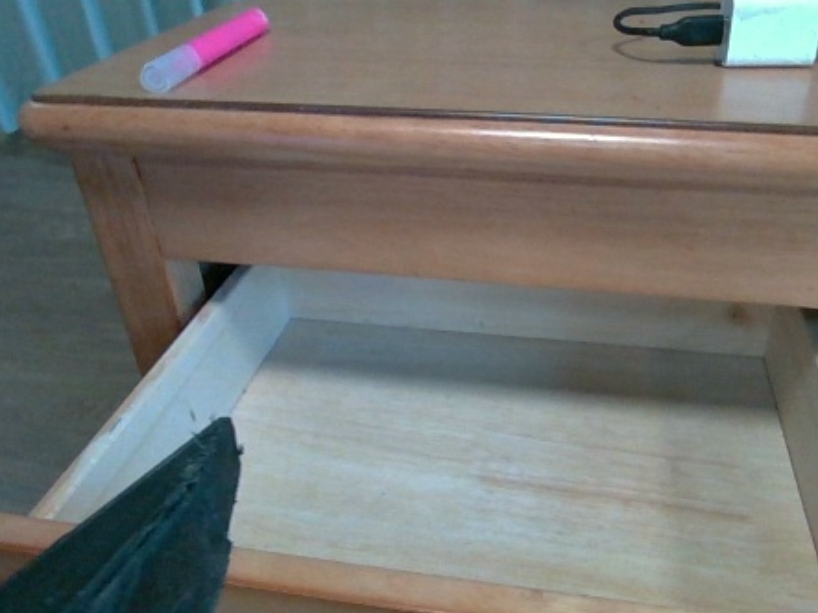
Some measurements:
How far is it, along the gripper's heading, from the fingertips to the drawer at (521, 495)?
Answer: 21 centimetres
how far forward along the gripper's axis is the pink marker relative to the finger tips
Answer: 34 centimetres
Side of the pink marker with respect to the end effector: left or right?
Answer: Left
